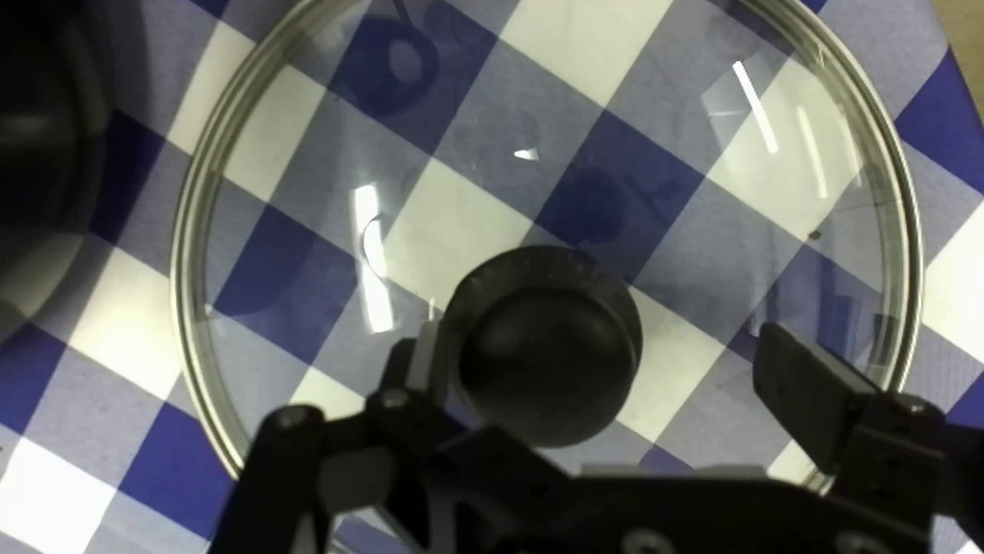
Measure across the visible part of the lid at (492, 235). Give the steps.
Actual span ≈ 25.0 cm
Endpoints: (177, 231), (918, 242)
Span in the image = √((918 − 177)² + (242 − 231)²) = 741 px
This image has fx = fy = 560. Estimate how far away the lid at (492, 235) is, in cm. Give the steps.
Depth = focal length × actual span / span in the image = 560 × 25.0 / 741 = 18.9 cm
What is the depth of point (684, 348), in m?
0.202
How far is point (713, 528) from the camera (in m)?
0.086
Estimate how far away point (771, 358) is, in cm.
15.3
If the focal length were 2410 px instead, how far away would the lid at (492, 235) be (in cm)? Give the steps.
Depth = focal length × actual span / span in the image = 2410 × 25.0 / 741 = 81.3 cm
